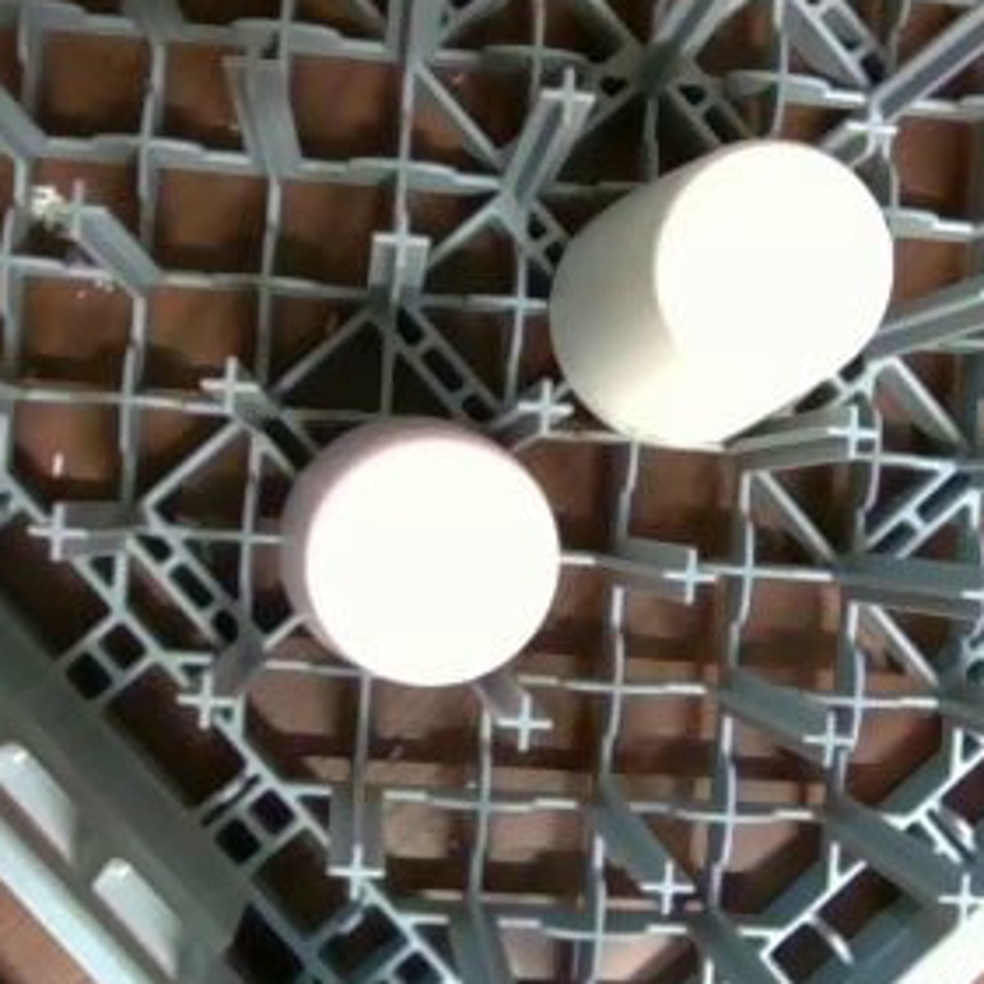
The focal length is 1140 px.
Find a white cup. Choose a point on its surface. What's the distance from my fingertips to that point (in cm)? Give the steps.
Where the fingertips would meet: pixel (449, 948), depth ≈ 9.5 cm
White cup: pixel (723, 278), depth ≈ 25.8 cm
Forward = object depth - fingertip depth = 25.8 - 9.5 = 16.3 cm
Right of the fingertips ≈ 6.2 cm
Down from the fingertips ≈ -9.2 cm
Total distance = √(forward² + right² + down²) = √(16.3² + 6.2² + (-9.2)²) = 19.7 cm
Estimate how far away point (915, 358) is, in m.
0.354
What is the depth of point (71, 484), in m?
0.348
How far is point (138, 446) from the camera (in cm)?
34.0
